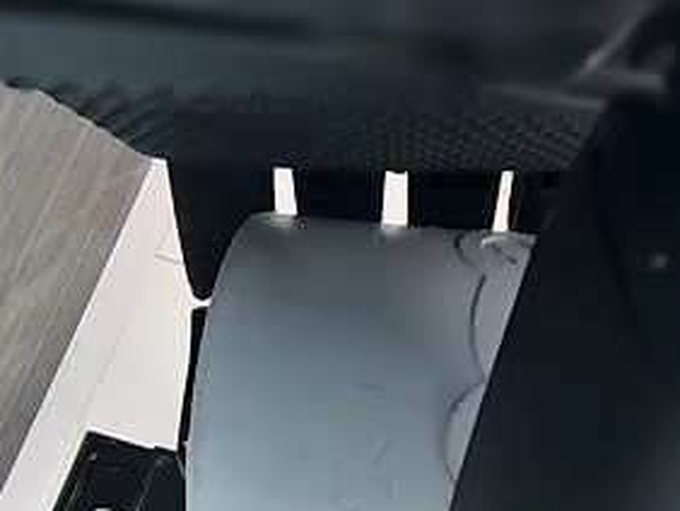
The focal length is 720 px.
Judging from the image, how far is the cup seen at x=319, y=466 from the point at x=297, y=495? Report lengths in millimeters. 4
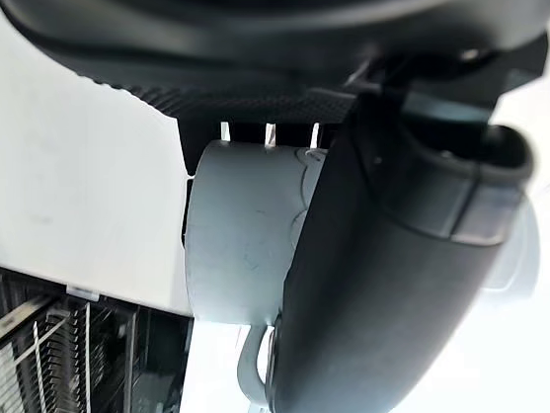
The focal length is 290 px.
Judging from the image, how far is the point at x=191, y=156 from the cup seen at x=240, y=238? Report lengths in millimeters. 51
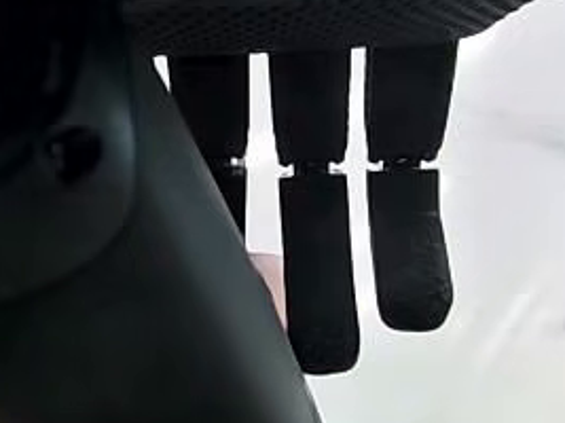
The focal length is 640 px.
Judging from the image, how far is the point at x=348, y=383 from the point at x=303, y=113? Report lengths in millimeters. 485
